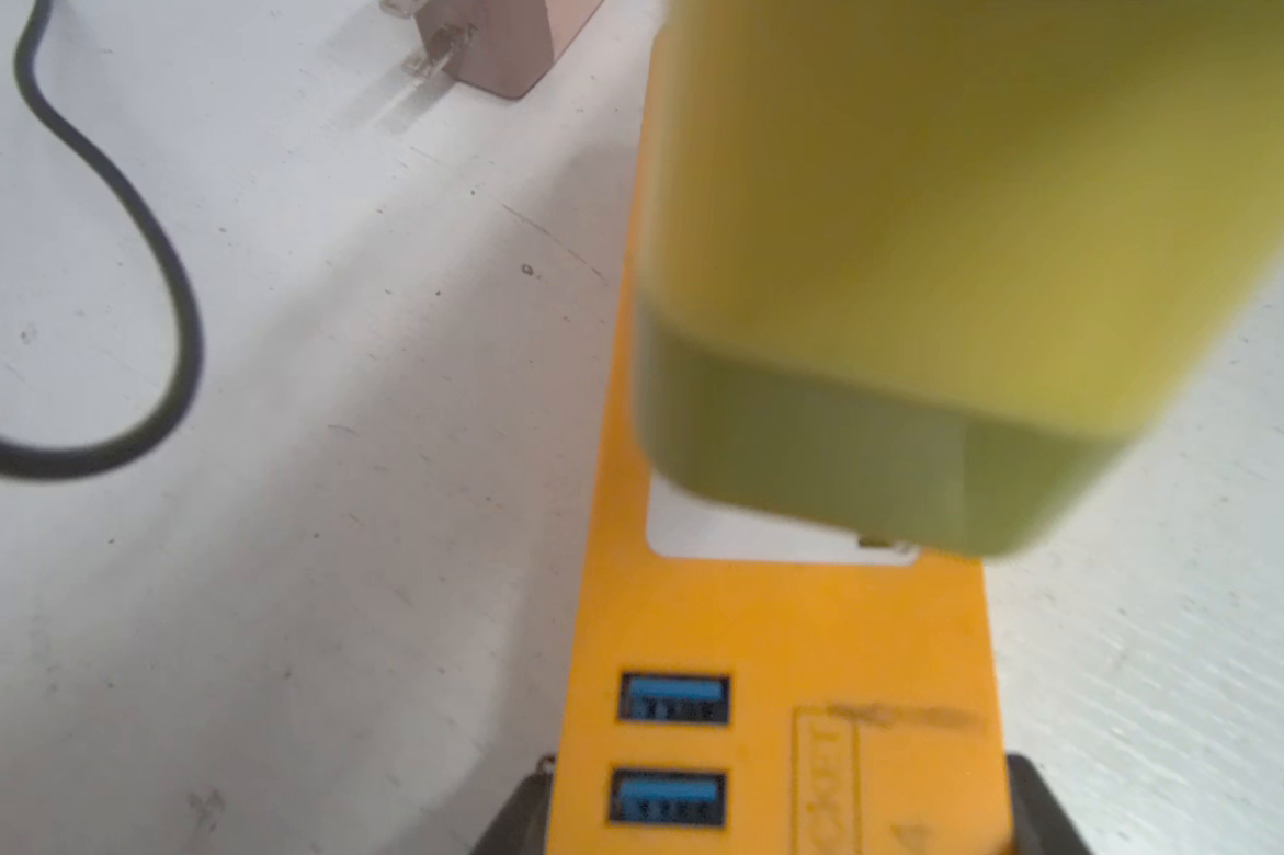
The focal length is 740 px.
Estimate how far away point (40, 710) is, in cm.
11.7
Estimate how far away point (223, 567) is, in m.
0.129
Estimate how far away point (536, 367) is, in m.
0.149
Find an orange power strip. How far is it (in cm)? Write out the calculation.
Location: (781, 651)
Edges: (581, 588), (985, 588)
Span in pixels = 985 − 581 = 404 px
True span ≈ 4.9 cm
Distance = focal length × true span ÷ span in pixels = 740 × 4.9 ÷ 404 = 9.0 cm
